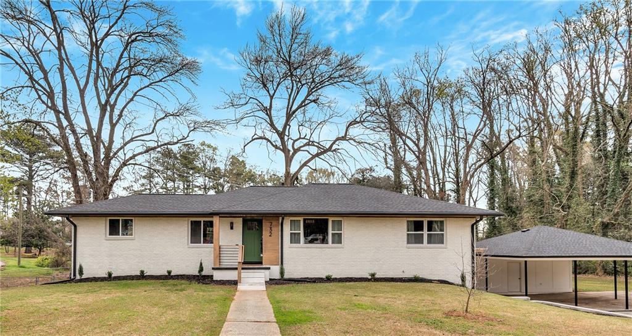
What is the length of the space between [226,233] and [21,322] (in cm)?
898

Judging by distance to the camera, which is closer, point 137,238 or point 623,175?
point 137,238

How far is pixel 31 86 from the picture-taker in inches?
922

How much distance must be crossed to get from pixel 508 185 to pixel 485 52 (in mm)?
9384

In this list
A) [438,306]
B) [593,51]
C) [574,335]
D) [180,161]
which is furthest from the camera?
[180,161]

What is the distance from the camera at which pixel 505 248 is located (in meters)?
16.9

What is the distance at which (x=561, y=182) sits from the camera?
26266 mm

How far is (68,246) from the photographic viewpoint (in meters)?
24.9

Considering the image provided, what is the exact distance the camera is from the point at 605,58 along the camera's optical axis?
25.9 meters

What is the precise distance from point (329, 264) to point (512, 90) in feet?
67.0

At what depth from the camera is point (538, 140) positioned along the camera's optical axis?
99.6 ft

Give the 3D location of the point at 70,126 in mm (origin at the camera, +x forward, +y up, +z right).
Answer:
(23406, 2253, -13498)

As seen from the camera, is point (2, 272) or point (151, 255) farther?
point (2, 272)

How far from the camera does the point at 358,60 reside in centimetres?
2953

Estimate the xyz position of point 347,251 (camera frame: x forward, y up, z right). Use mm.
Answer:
(16500, -3212, 1206)

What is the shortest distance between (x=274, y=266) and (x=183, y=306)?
5.97 m

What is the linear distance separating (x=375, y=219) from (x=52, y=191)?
24111mm

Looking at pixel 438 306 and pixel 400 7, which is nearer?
pixel 438 306

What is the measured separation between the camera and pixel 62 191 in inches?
1193

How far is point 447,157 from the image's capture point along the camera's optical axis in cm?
3238

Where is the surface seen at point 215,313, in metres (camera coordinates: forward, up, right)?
(9.83, -3.35, -2.31)

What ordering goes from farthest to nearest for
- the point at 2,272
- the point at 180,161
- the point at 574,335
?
the point at 180,161 → the point at 2,272 → the point at 574,335

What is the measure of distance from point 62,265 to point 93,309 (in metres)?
17.3
